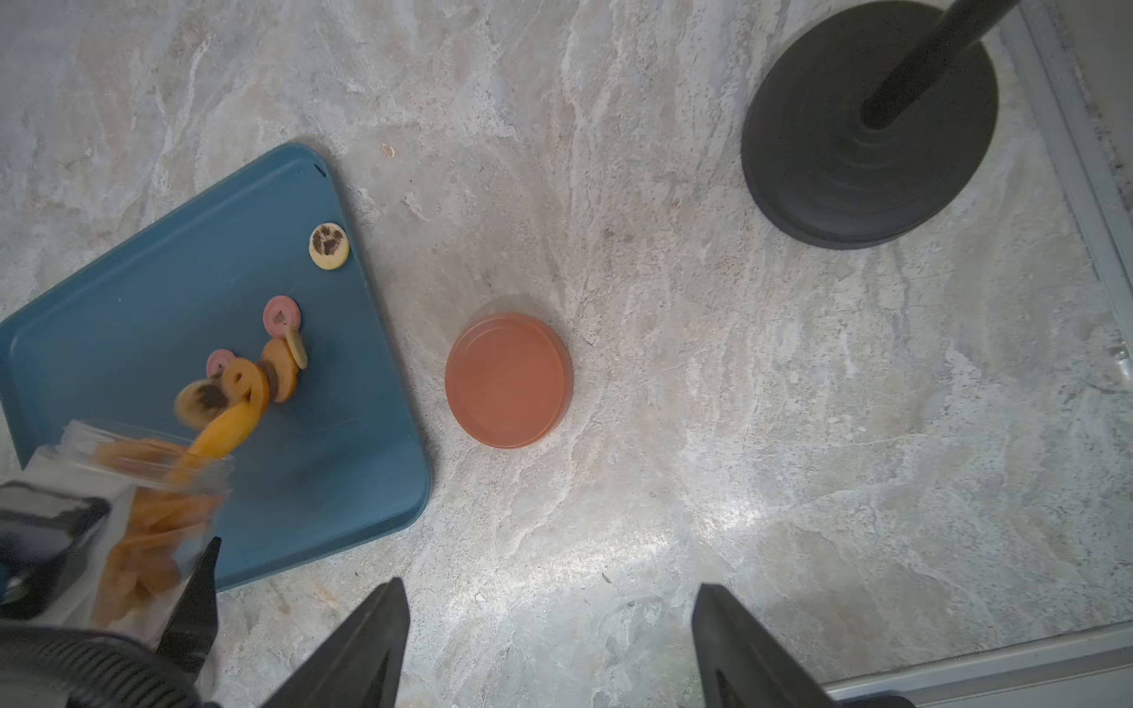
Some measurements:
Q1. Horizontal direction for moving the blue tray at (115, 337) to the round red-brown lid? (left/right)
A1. right

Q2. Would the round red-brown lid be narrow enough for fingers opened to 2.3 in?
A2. No.

